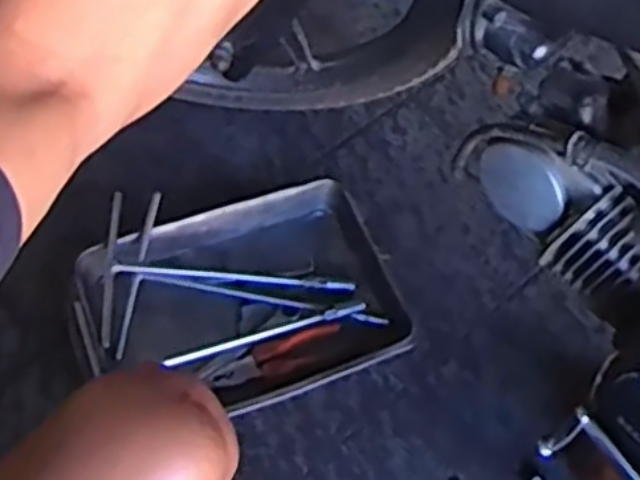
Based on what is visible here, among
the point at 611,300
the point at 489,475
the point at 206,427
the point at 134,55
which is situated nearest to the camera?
the point at 134,55

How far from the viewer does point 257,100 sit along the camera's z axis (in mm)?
1123

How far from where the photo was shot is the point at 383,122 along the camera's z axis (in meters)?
1.156

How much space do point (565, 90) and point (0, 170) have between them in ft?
1.646

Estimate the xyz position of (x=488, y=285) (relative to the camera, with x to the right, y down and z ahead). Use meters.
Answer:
(0.198, 0.054, 1.033)

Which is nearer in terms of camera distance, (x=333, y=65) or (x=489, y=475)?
(x=489, y=475)

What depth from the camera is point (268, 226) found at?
1030mm

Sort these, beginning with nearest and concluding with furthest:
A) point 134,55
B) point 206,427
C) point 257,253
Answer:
1. point 134,55
2. point 206,427
3. point 257,253

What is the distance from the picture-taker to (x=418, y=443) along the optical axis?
3.036 feet

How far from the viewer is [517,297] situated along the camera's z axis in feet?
3.373

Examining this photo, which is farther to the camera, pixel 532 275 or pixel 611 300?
pixel 532 275

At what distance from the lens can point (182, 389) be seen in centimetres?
49.4

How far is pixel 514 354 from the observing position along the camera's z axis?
987mm

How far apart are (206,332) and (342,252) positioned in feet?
0.610

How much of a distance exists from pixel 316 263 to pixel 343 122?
22.7 centimetres

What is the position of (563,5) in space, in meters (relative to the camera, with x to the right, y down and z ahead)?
(0.154, -0.147, 0.554)

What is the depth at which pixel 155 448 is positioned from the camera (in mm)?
459

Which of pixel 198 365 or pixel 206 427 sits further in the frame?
pixel 198 365

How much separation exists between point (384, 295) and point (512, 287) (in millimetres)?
165

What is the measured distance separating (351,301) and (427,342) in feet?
0.325

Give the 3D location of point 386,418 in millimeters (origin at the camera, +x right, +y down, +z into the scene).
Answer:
(71, 192, 940)

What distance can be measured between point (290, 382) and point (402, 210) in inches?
10.97

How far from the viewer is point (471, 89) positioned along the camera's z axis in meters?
1.181
